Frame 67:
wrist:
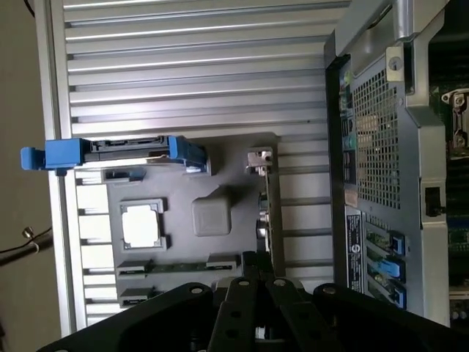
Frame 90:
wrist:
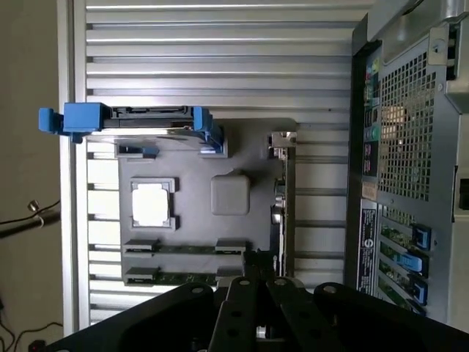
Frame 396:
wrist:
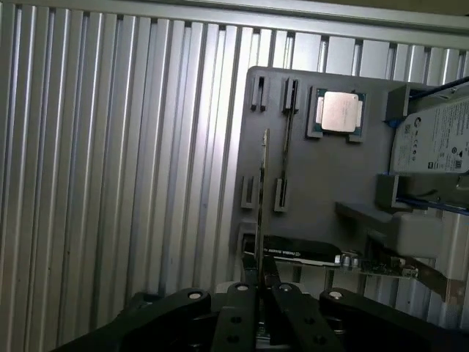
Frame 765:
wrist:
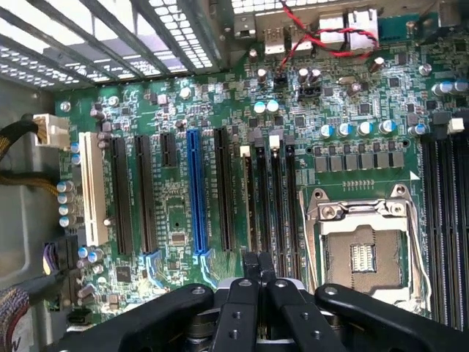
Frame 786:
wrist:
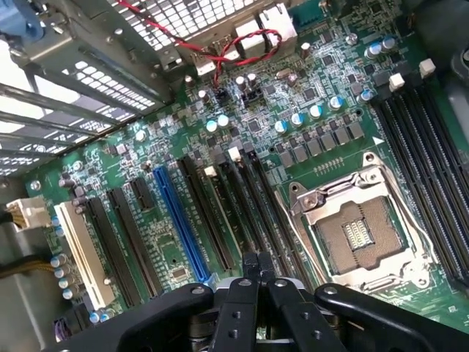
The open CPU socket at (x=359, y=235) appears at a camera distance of 0.202 m.
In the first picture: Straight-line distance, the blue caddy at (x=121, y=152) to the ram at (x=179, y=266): 0.192 m.
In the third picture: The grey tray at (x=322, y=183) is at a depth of 0.331 m.
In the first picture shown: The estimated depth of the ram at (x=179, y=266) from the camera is 0.354 m.
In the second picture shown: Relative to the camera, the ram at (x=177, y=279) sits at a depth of 0.347 m.
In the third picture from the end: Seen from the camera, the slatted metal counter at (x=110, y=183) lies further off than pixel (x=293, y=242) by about 0.052 m.
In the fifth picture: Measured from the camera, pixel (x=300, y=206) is 0.206 m away.
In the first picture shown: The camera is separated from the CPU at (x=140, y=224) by 0.350 m.
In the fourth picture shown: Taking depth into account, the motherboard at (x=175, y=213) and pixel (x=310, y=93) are 0.131 m apart.
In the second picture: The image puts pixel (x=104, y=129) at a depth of 0.204 m.
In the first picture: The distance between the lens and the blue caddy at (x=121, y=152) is 0.210 m.
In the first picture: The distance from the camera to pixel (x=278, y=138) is 0.357 m.
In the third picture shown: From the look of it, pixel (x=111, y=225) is 0.341 m from the camera.
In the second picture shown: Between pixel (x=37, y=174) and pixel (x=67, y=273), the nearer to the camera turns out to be pixel (x=67, y=273).
